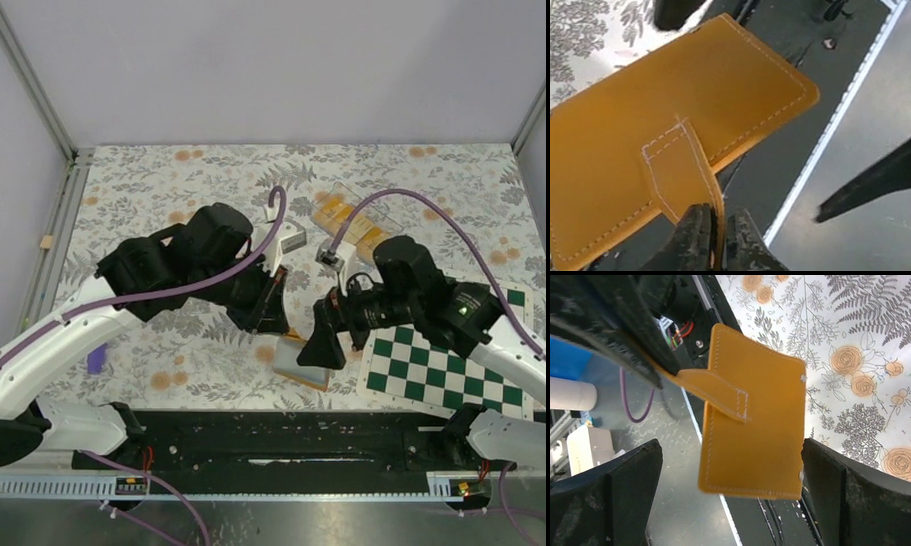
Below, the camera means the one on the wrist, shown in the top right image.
What distance is pixel x=749, y=270 from the camera at in mm? Just the number.
95
Tell me the distance between the camera and pixel x=632, y=14. [mm] Just the number.
407
Give me the range from the camera to the card holder at x=631, y=125. [mm] Just the number.
203
